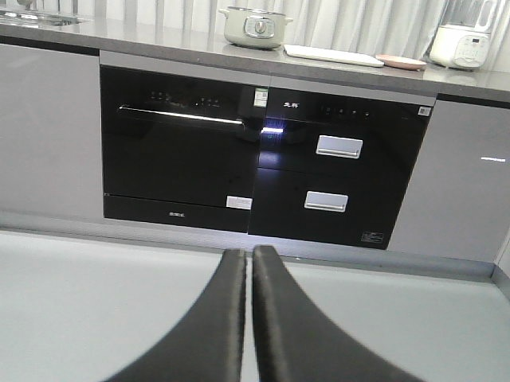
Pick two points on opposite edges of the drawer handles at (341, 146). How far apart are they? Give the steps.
Real span ~ 16.5 cm
Edges: (317, 144), (361, 149)
Apparent span = sqrt((361 - 317)**2 + (149 - 144)**2) = 44 px
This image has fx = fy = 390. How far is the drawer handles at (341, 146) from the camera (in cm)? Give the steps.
Distance = focal length * real span / apparent span = 390 * 16.5 / 44 = 146.2 cm
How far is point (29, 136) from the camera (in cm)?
145.0
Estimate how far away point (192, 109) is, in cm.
141.7
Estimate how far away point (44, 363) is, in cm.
109.8
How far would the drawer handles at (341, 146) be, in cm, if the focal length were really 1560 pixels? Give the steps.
Distance = focal length * real span / apparent span = 1560 * 16.5 / 44 = 585.0 cm
